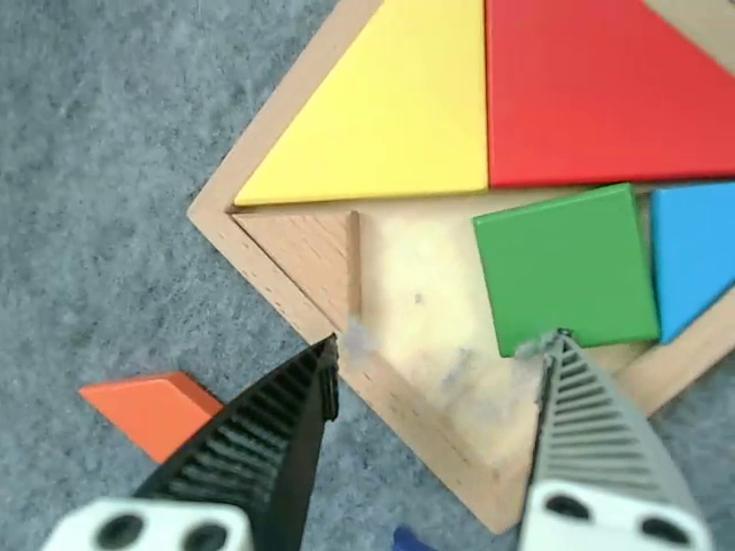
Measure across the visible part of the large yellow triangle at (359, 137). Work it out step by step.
Real size ≈ 3.9 cm
Edge pixels: (355, 39), (363, 198)
Size in the image = √((363 - 355)² + (198 - 39)²) = 159 px
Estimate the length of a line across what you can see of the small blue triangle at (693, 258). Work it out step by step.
Real size ≈ 2.9 cm
Edge pixels: (693, 185), (693, 319)
Size in the image = 319 - 185 = 134 px
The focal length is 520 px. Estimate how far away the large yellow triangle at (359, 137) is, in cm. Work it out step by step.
Depth = focal length × real size / size in the image = 520 × 3.9 / 159 = 12.8 cm
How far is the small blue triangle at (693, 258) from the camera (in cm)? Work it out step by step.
Depth = focal length × real size / size in the image = 520 × 2.9 / 134 = 11.3 cm
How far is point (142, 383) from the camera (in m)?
0.16
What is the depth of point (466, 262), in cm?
13.4
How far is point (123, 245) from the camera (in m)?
0.17
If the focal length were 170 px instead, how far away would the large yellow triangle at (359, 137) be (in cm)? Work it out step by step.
Depth = focal length × real size / size in the image = 170 × 3.9 / 159 = 4.2 cm
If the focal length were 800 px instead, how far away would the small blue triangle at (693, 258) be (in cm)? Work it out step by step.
Depth = focal length × real size / size in the image = 800 × 2.9 / 134 = 17.3 cm
